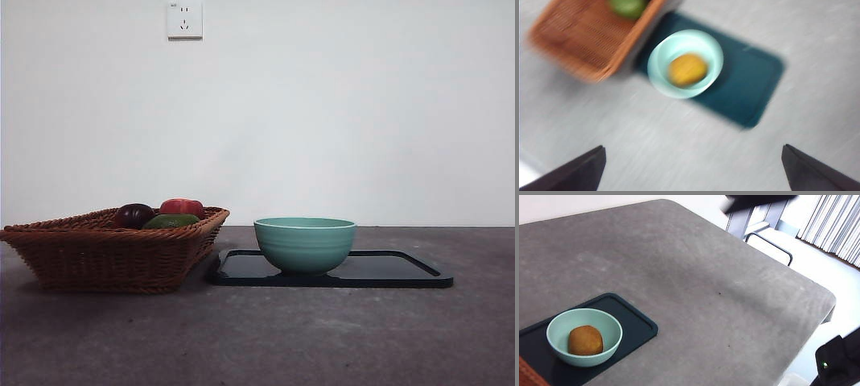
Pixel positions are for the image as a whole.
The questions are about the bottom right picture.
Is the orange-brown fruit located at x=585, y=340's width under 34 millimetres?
nope
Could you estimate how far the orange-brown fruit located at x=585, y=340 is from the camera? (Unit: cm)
approximately 50 centimetres
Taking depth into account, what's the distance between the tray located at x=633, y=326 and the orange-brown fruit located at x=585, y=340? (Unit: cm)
approximately 13 centimetres
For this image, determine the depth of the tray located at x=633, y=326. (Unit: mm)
approximately 614 millimetres
